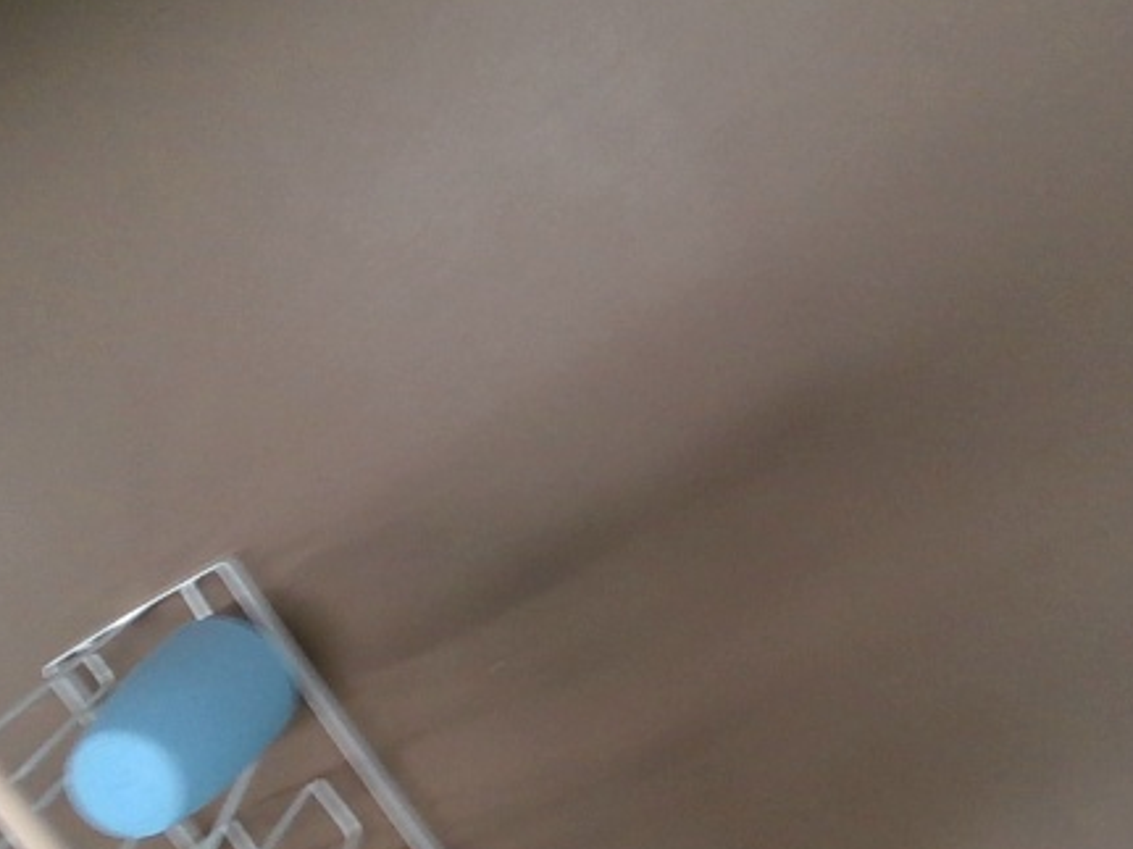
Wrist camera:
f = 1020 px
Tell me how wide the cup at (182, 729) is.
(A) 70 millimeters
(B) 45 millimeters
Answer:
A
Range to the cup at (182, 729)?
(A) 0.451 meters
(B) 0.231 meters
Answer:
A
